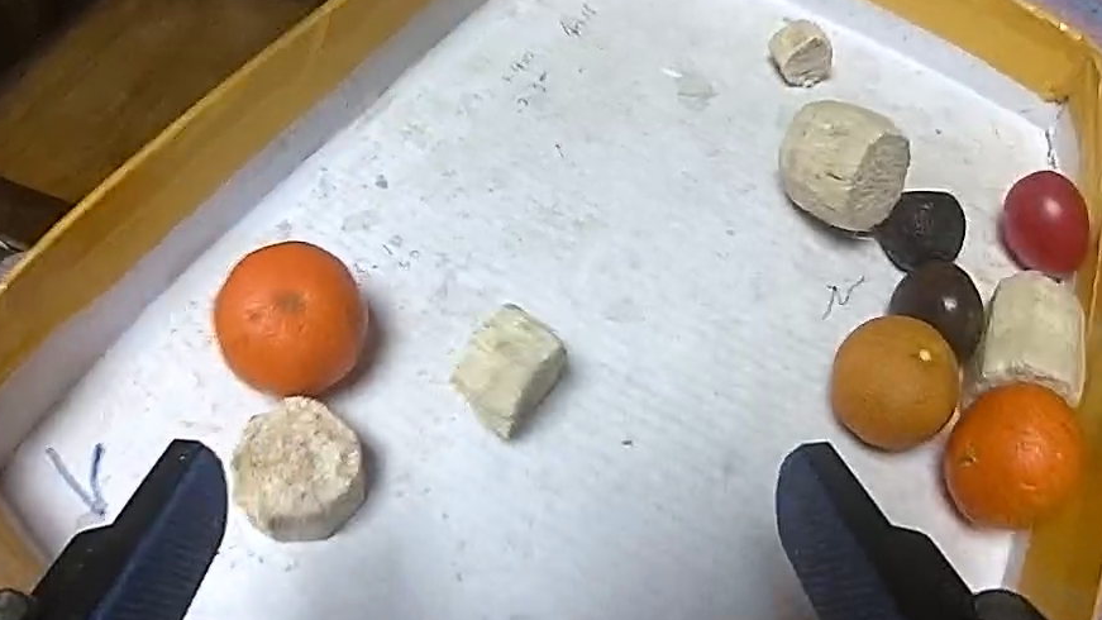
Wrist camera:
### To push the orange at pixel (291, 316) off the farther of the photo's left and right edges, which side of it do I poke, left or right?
left

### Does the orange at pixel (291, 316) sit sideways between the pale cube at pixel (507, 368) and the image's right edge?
no

